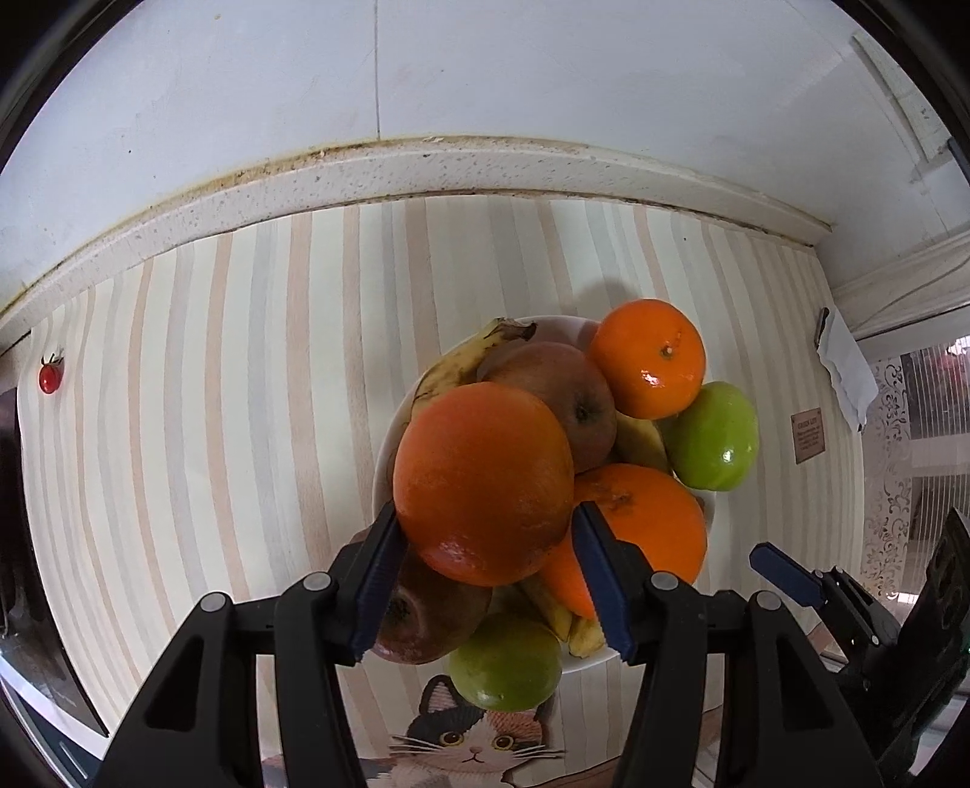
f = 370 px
1. narrower than 3 cm, the mandarin seen at (483,466)?
No
